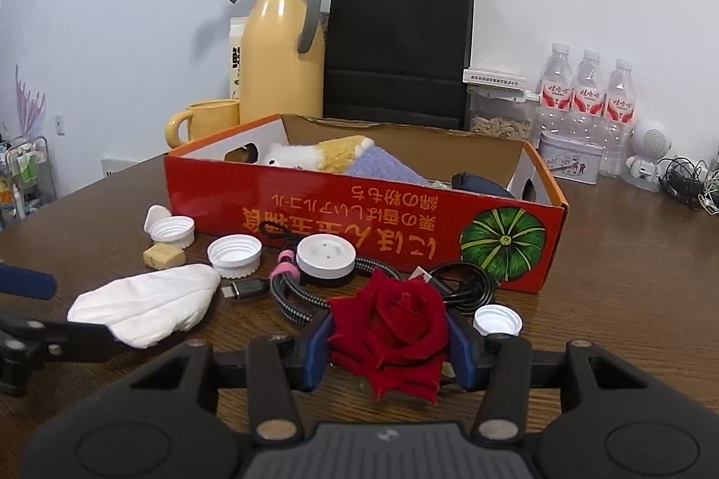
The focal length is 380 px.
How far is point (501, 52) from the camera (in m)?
0.633
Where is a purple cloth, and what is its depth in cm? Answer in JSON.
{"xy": [376, 163], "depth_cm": 38.1}
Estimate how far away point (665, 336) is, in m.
0.216
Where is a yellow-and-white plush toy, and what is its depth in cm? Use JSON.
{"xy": [331, 156], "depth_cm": 38.0}
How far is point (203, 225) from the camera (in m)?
0.302
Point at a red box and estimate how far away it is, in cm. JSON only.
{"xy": [407, 227], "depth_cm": 25.9}
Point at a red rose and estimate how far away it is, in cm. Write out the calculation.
Pixel: (389, 338)
Edge pixels: (382, 394), (393, 278)
Span in the image = √((393 - 382)² + (394 - 278)²) = 117 px
Actual span ≈ 4.2 cm
Distance from the camera = focal length × actual span / span in the image = 380 × 4.2 / 117 = 13.6 cm
